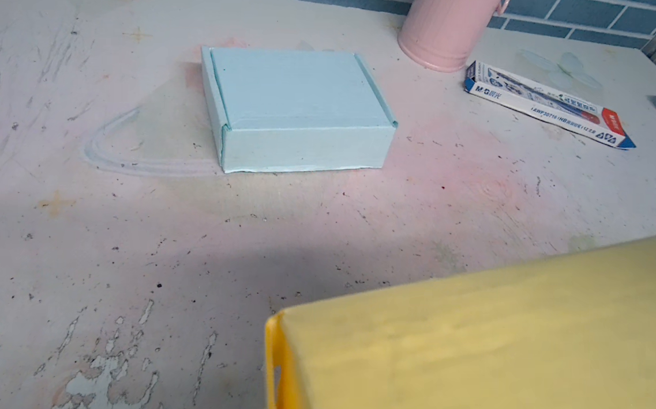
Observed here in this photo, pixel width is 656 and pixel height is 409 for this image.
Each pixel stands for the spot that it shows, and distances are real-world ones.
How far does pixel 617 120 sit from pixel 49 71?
0.63 metres

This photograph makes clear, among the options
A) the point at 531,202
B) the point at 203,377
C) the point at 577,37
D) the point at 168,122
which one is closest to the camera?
the point at 203,377

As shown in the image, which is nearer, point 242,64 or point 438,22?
point 242,64

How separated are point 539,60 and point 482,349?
63.2 cm

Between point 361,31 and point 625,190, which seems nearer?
point 625,190

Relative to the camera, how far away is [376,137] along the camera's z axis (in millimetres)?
354

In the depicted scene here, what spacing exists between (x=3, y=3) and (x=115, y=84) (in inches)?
6.52

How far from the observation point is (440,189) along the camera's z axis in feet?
1.27

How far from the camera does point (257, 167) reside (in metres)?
0.33

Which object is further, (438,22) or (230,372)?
(438,22)

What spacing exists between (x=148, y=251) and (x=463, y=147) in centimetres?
33.1

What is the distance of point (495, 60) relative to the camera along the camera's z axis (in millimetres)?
583

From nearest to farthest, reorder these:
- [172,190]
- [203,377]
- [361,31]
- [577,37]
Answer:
[203,377], [172,190], [361,31], [577,37]

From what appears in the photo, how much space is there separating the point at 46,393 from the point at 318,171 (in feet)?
0.82

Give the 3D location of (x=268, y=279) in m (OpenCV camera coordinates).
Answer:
(-0.044, 0.052, 0.273)

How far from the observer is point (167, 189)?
296 millimetres

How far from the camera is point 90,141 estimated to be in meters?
0.30

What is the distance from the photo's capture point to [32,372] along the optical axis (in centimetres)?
19.5

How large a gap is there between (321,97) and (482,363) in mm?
294

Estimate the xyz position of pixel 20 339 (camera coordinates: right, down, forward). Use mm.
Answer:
(-181, 74, 202)

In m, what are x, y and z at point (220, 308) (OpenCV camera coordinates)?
(-0.073, 0.066, 0.250)

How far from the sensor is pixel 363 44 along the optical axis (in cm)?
51.5

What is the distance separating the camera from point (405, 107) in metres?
0.45
